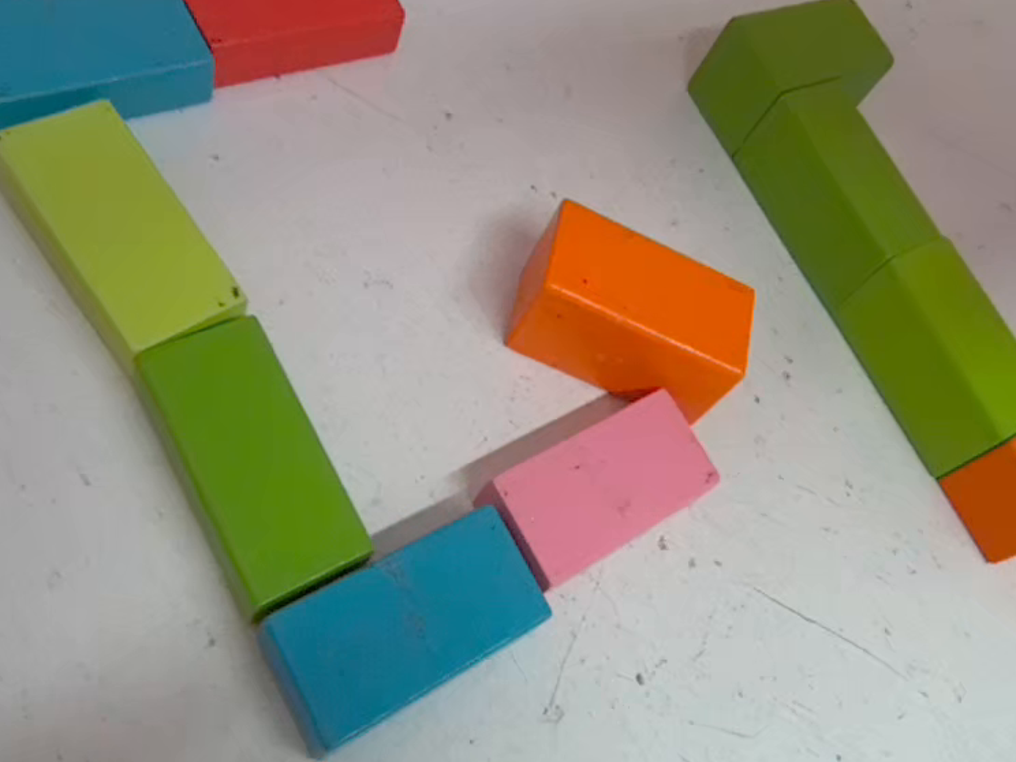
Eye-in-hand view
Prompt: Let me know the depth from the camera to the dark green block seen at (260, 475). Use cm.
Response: 20.0 cm.

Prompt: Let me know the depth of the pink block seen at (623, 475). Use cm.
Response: 23.2 cm.

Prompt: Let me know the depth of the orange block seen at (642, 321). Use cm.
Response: 23.5 cm.

